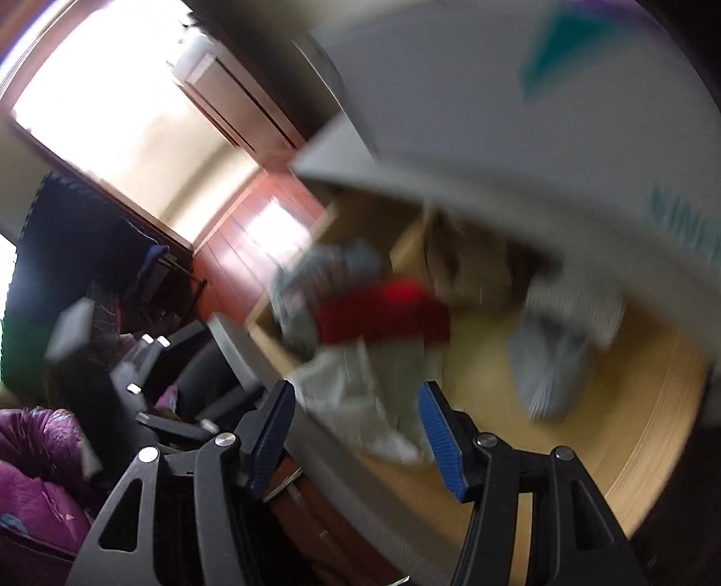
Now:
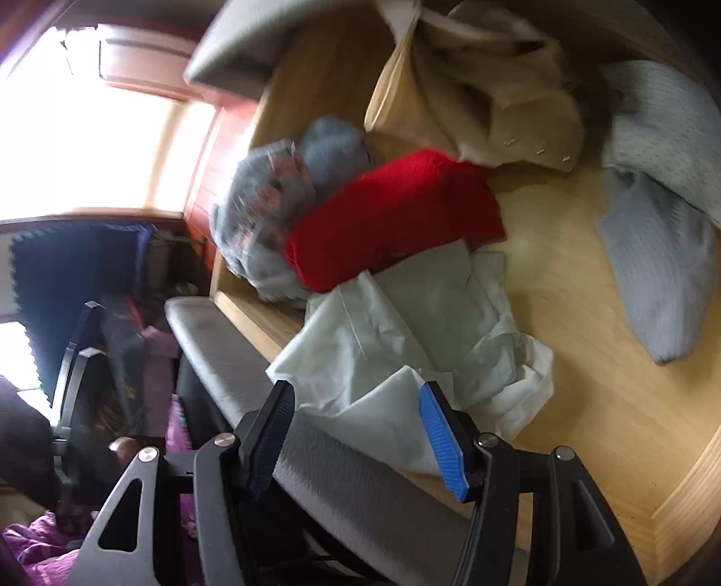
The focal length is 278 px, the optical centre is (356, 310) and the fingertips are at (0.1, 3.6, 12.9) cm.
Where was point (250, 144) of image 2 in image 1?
[315, 238]
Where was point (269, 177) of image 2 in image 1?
[327, 270]
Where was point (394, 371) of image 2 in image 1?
[366, 398]
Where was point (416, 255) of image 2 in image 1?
[394, 337]
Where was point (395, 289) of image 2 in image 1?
[375, 356]
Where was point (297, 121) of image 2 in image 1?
[344, 233]
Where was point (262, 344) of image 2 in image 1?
[279, 365]
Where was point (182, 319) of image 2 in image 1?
[227, 331]
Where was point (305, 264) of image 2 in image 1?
[329, 325]
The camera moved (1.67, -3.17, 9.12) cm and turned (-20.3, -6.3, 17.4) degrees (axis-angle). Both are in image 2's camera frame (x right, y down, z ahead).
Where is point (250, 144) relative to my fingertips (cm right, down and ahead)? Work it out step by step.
In image 1: (315, 238)
Lens distortion: too large to triangulate
Depth by eye ≈ 17.0 cm
Right of the camera ≈ -7.9 cm
Down from the camera ≈ -12.5 cm
From the fingertips = (right, down, depth) − fingertips = (-7.9, -12.5, 17.0) − (0.1, 3.6, 12.9) = (-8.0, -16.1, 4.1) cm
Is that point where the fingertips would close? no
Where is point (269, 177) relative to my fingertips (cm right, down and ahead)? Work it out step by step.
In image 1: (327, 270)
Lens distortion: too large to triangulate
Depth by eye ≈ 13.8 cm
Right of the camera ≈ -4.9 cm
Down from the camera ≈ -7.5 cm
From the fingertips = (right, down, depth) − fingertips = (-4.9, -7.5, 13.8) − (0.1, 3.6, 12.9) = (-5.0, -11.1, 0.9) cm
Is that point where the fingertips would close? no
